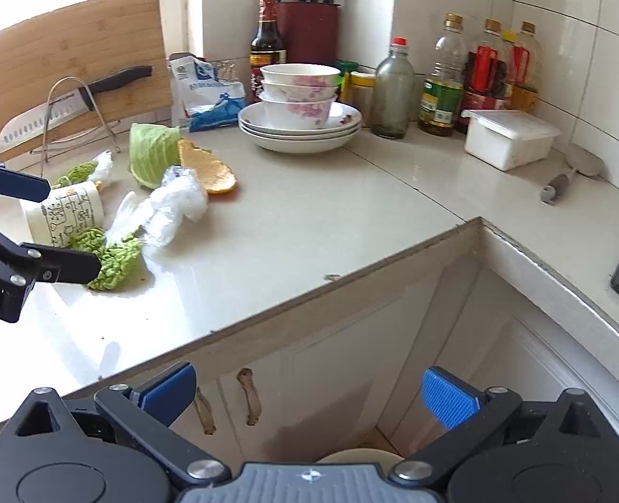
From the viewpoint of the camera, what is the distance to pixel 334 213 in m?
0.364

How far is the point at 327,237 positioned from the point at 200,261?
11.8 centimetres

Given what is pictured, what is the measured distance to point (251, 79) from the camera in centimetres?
60.6

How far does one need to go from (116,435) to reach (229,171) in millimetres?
369

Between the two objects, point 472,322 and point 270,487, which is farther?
point 472,322

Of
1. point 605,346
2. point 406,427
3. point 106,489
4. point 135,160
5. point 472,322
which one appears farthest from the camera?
point 406,427

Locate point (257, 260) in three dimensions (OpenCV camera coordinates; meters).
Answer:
(-0.045, 0.007, 0.302)

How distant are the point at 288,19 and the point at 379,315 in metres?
0.553

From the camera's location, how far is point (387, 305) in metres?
0.486

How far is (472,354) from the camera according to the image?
0.520 meters

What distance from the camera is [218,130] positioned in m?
0.574

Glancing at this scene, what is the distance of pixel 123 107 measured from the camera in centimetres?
49.8

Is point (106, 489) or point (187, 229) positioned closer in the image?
point (106, 489)

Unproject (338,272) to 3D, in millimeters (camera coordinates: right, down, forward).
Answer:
(24, 18, 292)

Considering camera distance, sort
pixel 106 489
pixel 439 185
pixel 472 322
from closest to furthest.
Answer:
pixel 106 489 < pixel 439 185 < pixel 472 322

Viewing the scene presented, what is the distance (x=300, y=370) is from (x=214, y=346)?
0.729 feet

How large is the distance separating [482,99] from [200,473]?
0.720m

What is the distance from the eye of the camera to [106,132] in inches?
22.68

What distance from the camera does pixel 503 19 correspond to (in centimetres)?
62.6

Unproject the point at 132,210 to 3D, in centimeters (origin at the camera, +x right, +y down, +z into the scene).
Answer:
(-19.1, -4.8, 34.8)

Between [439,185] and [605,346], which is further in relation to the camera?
[439,185]

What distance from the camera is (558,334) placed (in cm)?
36.4

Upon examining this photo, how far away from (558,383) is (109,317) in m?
0.535
